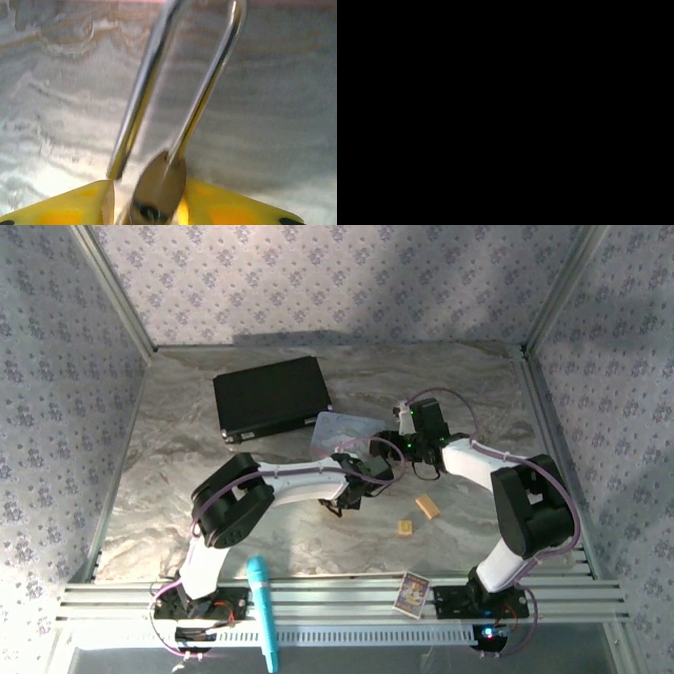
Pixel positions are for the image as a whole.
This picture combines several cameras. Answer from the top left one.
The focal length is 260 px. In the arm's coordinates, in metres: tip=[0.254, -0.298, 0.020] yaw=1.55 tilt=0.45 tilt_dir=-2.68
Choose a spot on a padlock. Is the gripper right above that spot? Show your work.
Padlock: at (152, 68)
Spot straight below the gripper: (144, 193)
Offset right in the picture ≈ 0.003 m
Offset up in the picture ≈ 0.044 m
Picture right, in the arm's axes = (cos(yaw), sin(yaw)) = (cos(1.55), sin(1.55)) = (0.021, 1.000)
Picture up, in the arm's axes = (-sin(yaw), cos(yaw)) = (-1.000, 0.021)
Move = offset right * picture right + offset up * picture up = 0.003 * (0.021, 1.000) + 0.044 * (-1.000, 0.021) = (-0.044, 0.004) m
Goal = tip + move = (0.254, -0.298) + (-0.044, 0.004) = (0.210, -0.294) m
Length of the move = sqrt((-0.044)^2 + 0.004^2) = 0.044 m
Lined up (within 0.02 m)? 0.044 >= 0.02, so no
